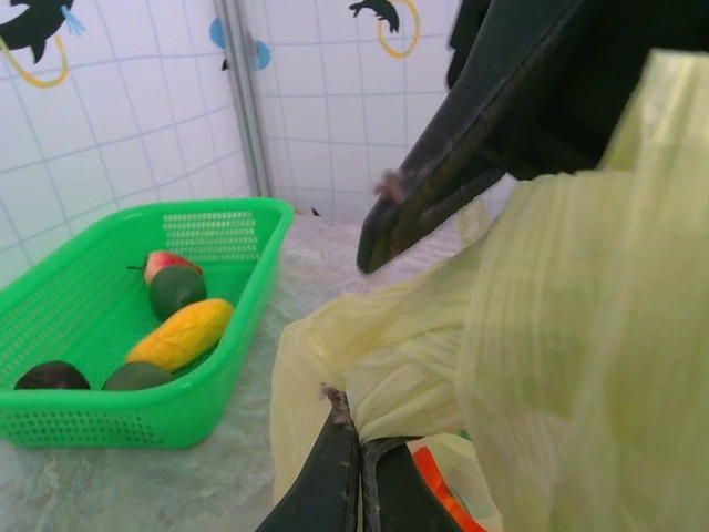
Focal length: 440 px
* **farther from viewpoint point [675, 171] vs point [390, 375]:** point [390, 375]
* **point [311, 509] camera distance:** 0.055 m
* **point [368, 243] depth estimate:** 0.073 m
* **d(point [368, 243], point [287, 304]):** 0.488 m
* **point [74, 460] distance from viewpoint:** 0.367 m
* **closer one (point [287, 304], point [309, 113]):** point [287, 304]
